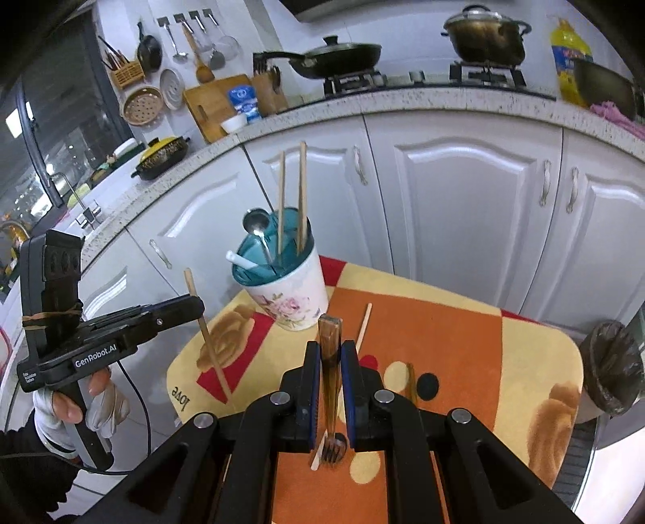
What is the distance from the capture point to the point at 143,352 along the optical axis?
1.929 feet

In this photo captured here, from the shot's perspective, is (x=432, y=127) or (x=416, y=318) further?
(x=432, y=127)

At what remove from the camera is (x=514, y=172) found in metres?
0.36

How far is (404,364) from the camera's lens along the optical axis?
0.28m

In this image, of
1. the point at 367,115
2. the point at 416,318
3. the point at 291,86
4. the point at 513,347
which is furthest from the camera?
the point at 291,86

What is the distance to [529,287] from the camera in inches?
20.31

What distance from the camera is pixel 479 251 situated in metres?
0.55

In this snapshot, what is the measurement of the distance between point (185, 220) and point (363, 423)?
0.74 m

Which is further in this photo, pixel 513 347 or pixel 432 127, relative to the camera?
pixel 432 127

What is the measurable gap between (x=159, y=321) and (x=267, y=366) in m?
0.21

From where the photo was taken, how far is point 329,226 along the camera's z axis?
80.9 centimetres

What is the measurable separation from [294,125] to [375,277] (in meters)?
0.46

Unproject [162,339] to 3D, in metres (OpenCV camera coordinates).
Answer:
(-0.505, 0.168, 0.642)

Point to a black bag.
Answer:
(612,366)

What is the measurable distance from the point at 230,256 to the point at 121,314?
0.17 meters

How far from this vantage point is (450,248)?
23.78 inches

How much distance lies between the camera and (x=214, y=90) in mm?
730

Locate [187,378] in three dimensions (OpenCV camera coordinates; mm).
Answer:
(-236, 158, 357)

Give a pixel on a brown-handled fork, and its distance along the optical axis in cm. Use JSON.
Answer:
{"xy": [331, 382], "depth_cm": 11.8}
